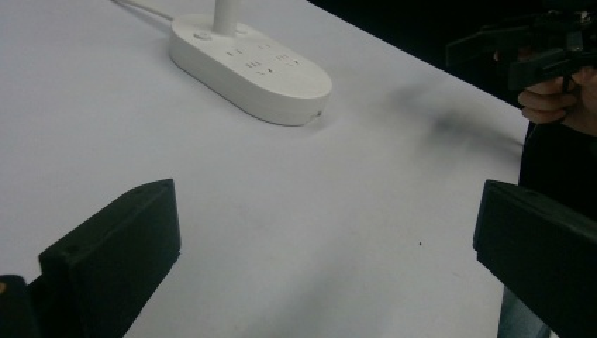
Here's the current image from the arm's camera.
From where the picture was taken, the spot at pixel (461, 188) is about 289 mm away.
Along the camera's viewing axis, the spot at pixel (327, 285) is 173 mm out.
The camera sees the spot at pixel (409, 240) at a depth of 218 mm.
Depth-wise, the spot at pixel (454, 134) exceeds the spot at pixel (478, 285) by 164 mm.
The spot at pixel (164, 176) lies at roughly 196 mm from the camera.
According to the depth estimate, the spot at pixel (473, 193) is 288 mm from the camera.
